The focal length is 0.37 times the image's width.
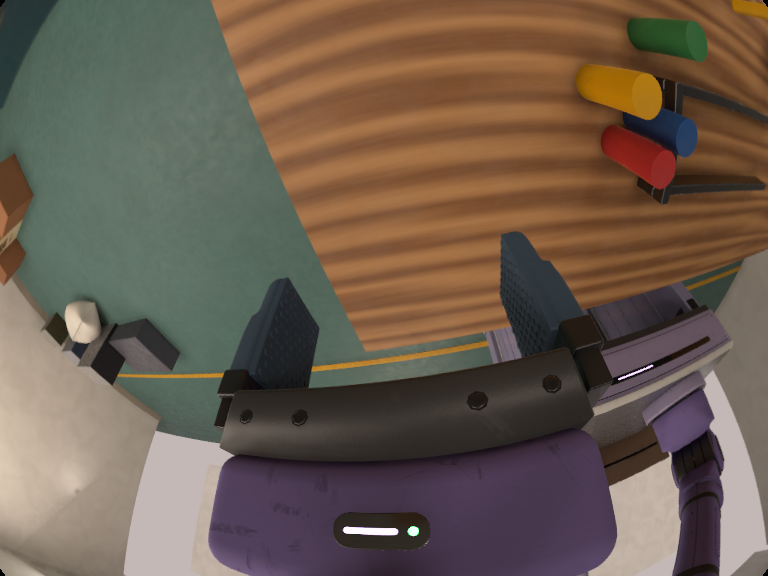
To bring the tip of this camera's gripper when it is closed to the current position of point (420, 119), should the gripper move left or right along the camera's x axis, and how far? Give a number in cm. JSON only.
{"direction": "right", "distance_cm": 3.3}

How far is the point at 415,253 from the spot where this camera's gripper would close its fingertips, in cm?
27.2

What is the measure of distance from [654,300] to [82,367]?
366.7 centimetres

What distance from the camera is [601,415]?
1.330 ft

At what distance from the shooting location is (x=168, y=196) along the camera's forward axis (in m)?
1.069

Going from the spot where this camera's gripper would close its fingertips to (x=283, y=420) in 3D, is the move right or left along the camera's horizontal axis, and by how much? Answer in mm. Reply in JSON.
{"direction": "left", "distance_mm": 33}

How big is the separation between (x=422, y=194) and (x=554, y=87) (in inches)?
8.49

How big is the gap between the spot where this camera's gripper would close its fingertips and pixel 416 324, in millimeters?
375

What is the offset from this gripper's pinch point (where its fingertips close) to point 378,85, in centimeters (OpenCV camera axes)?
(-1.3, -21.1, 11.7)

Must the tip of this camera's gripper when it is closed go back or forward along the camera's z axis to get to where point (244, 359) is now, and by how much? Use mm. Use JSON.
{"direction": "back", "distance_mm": 38}

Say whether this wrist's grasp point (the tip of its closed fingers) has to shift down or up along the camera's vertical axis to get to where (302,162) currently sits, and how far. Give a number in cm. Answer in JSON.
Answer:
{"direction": "up", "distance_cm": 14.7}

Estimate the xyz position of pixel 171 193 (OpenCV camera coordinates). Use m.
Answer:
(-1.020, -0.454, 1.060)

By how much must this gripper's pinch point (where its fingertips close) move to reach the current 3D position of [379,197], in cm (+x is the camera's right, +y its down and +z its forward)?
(-1.2, -11.0, 20.8)

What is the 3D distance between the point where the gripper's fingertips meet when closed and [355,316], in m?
0.360

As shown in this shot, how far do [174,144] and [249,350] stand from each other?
1349 mm

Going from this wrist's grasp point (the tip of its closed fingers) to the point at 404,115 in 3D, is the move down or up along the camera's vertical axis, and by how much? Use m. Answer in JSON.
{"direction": "up", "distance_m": 0.186}

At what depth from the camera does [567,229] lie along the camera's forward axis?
36.0cm

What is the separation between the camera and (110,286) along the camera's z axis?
1467 mm

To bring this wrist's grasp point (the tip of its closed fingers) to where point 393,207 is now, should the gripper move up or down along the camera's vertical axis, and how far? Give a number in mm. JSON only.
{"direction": "up", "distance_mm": 100}

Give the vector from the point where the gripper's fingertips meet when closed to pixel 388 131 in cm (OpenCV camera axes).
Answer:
(-0.2, -17.2, 15.3)
